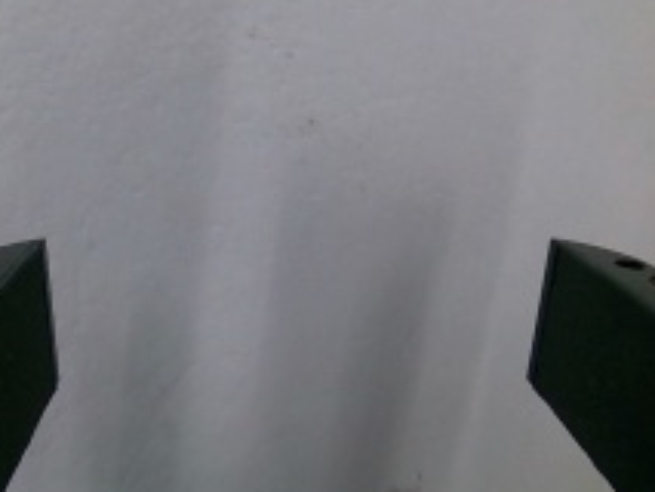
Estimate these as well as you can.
### Give an estimate of the distance between the surface at (32, 468) and the surface at (139, 475). (Unit: cm) Answer in JSON.
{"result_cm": 2.5}

### Looking at this photo, would you say the surface at (115, 435) is nearer to the camera than the surface at (555, 364)? Answer in JSON.
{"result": false}

### Estimate depth: the surface at (139, 475). (Unit: cm) Answer in JSON.
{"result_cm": 14.5}

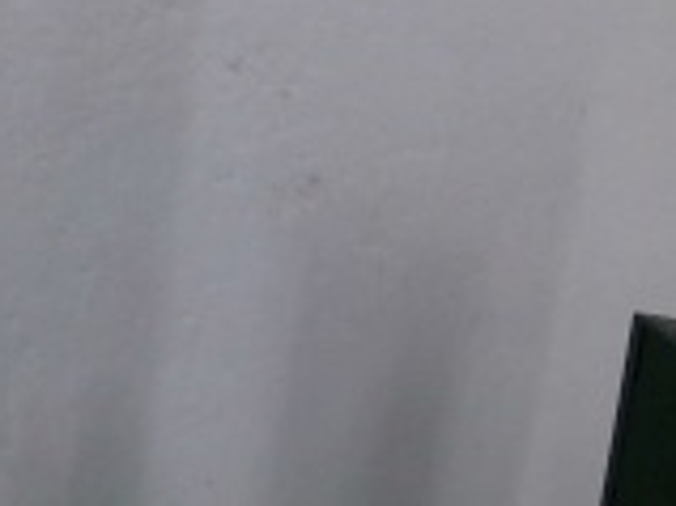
### Give an estimate of the distance between the surface at (31, 338) and the surface at (223, 184). (Unit: cm) Answer in JSON.
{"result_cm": 3.8}

### Estimate depth: the surface at (503, 36). (Unit: cm) Answer in JSON.
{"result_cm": 14.3}

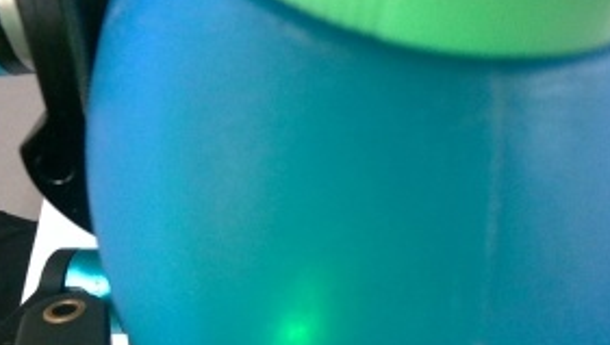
### Give an estimate of the distance between the surface at (558, 276) and the surface at (296, 16). (Unit: cm) Answer in JSON.
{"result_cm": 4.2}

### Estimate depth: the surface at (307, 29). (Unit: cm) Answer in JSON.
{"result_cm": 5.3}

